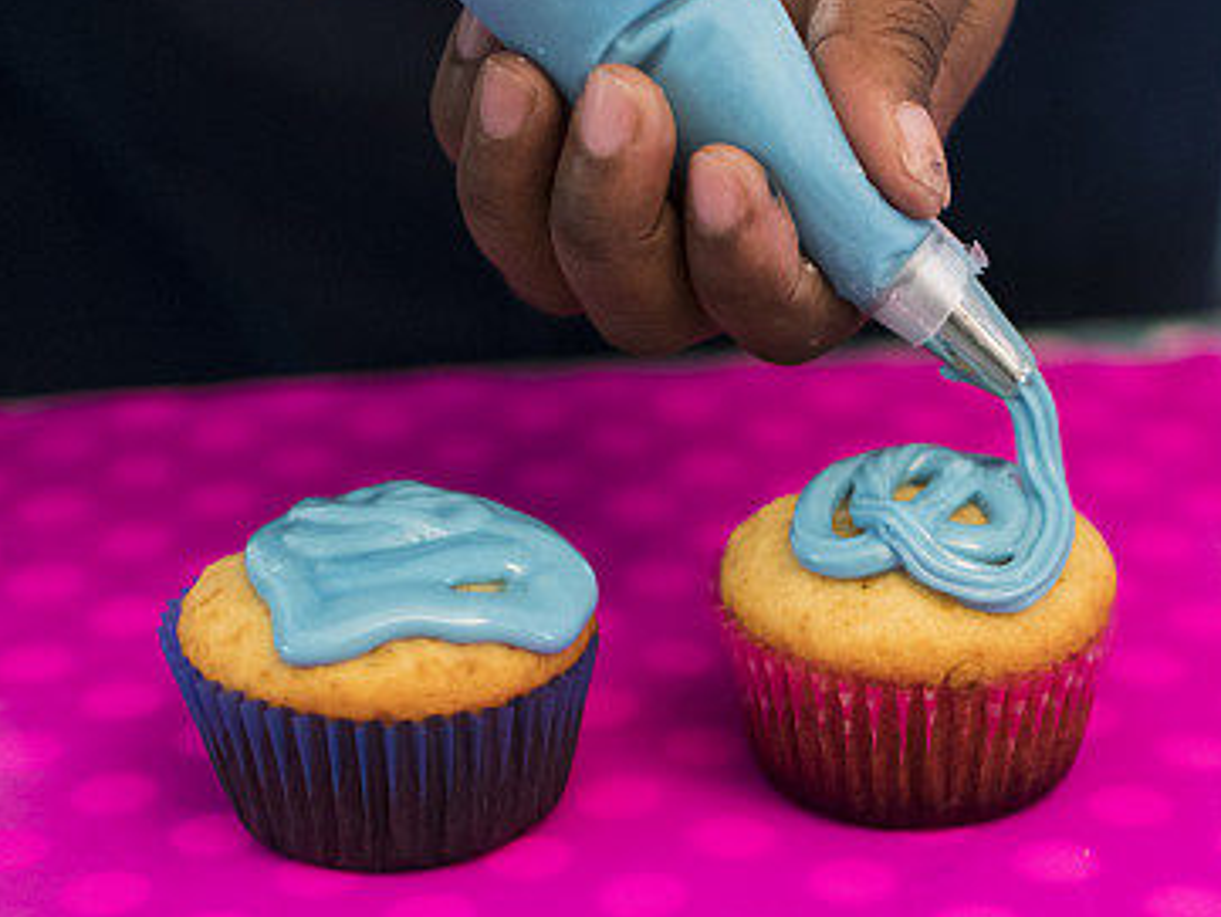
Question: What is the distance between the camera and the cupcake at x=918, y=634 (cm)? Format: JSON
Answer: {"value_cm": 63.7}

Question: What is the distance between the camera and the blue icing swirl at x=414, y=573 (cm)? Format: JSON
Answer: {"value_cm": 63.2}

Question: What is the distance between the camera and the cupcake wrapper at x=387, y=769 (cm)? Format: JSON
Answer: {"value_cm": 61.9}

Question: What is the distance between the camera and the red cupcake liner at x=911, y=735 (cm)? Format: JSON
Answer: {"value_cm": 63.6}

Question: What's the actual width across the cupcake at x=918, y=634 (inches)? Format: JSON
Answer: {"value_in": 2.7}

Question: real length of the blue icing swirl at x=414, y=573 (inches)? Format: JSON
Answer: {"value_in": 2.3}

